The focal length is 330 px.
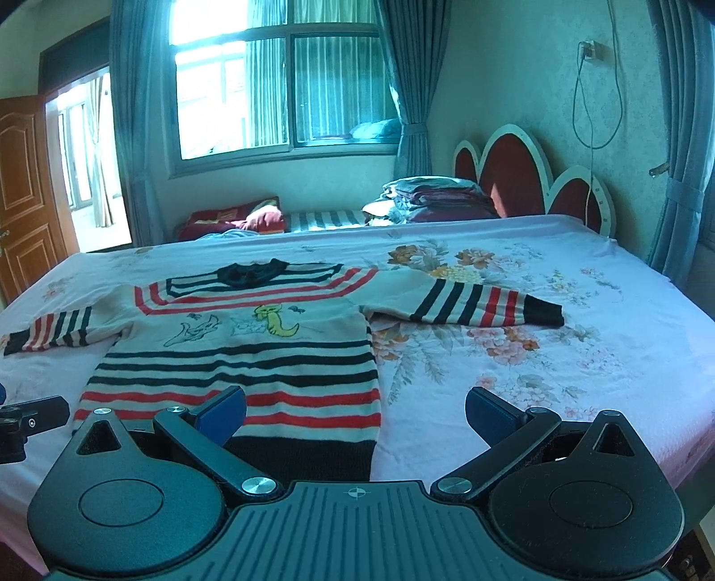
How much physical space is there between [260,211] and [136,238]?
1.006 meters

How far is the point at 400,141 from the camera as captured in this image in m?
2.109

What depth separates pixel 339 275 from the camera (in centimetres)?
68.1

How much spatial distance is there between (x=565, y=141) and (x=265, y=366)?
1.581 metres

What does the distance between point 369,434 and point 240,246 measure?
0.698 m

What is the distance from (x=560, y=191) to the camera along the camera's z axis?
47.88 inches

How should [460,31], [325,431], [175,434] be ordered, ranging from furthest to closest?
[460,31]
[325,431]
[175,434]

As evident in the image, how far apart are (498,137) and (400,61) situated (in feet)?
2.878

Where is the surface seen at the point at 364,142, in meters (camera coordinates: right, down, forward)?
(0.051, -1.181, 2.168)

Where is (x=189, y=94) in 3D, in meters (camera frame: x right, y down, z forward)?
(-1.216, -1.549, 1.816)

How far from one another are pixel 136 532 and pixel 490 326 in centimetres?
55.3

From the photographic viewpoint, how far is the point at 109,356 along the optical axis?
44.3 centimetres

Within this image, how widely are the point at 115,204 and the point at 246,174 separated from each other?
252.9 centimetres

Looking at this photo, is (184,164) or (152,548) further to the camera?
(184,164)

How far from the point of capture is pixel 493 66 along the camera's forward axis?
1539mm

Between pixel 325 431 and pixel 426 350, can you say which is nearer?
pixel 325 431

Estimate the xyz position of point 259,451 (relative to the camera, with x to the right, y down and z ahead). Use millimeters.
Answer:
(-105, 151, 323)

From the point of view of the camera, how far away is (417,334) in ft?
1.689

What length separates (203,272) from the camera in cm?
73.6

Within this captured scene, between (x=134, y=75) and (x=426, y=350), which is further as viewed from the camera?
(x=134, y=75)

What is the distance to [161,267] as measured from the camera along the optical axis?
770 millimetres

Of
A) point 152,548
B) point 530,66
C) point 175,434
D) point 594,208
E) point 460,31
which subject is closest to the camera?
point 152,548

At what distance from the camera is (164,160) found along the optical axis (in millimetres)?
1904
